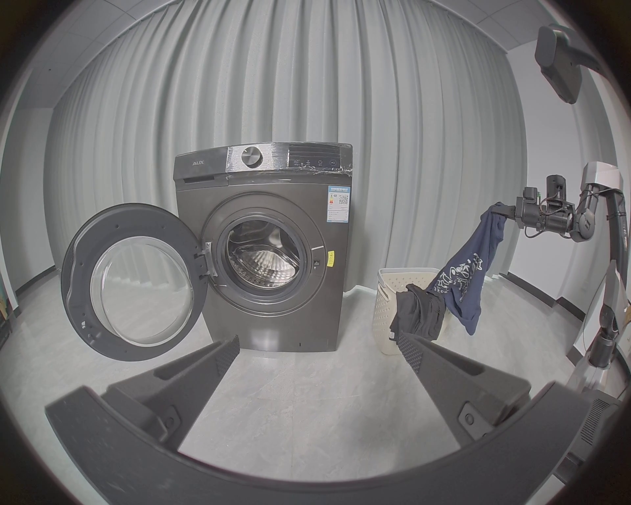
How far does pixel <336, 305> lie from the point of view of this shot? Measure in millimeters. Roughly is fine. 630 mm.
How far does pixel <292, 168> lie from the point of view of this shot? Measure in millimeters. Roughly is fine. 459 mm.
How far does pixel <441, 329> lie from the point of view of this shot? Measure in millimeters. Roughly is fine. 655 mm.
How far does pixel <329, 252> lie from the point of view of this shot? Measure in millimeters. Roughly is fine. 557 mm.
